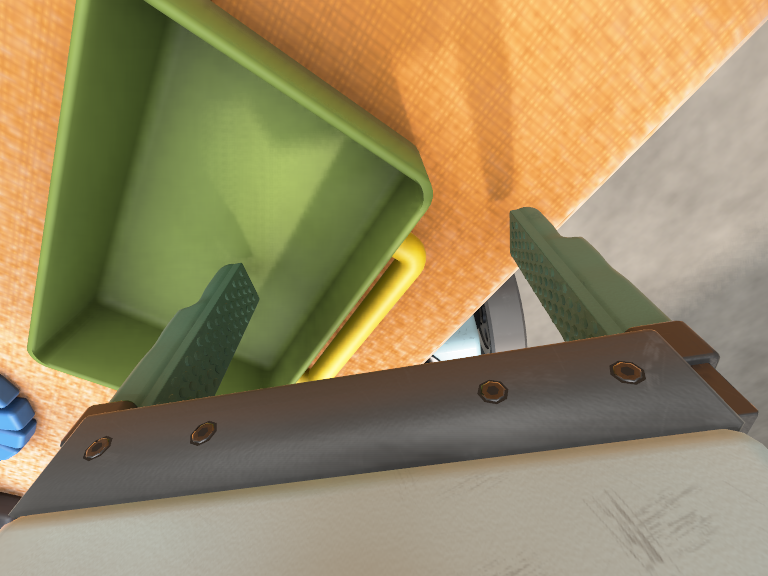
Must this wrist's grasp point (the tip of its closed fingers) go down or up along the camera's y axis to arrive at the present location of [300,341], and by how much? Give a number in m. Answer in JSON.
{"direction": "down", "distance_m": 0.039}

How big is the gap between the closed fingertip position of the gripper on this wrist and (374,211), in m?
0.021

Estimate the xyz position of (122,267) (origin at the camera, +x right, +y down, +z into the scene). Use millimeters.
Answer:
(-125, -10, 172)

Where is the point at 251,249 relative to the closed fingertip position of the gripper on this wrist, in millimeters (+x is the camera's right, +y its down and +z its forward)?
(-58, -5, 15)

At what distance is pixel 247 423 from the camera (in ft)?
0.208

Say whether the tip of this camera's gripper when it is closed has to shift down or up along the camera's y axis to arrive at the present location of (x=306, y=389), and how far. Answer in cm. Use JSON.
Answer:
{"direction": "down", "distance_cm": 3.2}

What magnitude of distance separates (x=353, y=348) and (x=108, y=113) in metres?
0.121

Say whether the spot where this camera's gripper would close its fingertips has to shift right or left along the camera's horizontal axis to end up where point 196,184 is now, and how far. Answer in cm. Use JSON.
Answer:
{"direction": "left", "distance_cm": 7.4}

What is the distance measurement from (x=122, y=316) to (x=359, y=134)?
0.525 feet

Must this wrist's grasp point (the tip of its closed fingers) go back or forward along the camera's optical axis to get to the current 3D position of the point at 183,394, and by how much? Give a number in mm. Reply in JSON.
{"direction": "back", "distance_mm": 49}

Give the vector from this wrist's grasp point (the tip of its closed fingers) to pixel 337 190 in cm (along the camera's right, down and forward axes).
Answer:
(-1.6, -2.8, 0.0)

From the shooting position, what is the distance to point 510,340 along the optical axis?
0.733 m

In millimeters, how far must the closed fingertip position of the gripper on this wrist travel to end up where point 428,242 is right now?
32

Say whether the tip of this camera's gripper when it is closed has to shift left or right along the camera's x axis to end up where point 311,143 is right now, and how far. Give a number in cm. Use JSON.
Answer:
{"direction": "left", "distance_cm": 2.5}

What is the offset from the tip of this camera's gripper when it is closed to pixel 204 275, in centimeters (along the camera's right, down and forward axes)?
(-8.4, 0.7, 2.3)

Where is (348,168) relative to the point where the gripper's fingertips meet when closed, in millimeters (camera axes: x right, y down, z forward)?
(-11, -36, -5)

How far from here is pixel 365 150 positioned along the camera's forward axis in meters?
0.143

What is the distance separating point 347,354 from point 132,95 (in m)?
0.125

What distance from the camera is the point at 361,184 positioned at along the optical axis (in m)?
0.151

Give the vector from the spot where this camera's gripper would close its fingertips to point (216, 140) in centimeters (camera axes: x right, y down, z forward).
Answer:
(-6.2, -4.5, -1.2)
